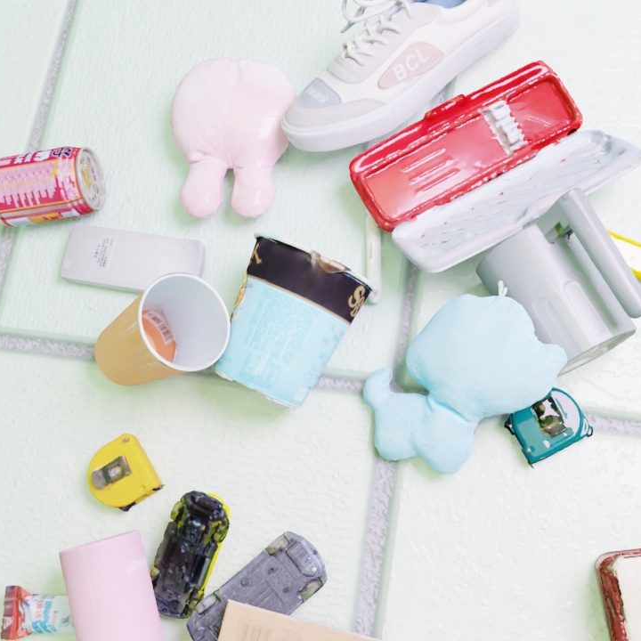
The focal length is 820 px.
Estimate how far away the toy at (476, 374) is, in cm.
63.3
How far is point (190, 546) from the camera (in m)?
0.653
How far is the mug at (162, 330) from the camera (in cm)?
67.5
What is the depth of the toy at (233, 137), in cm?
75.1
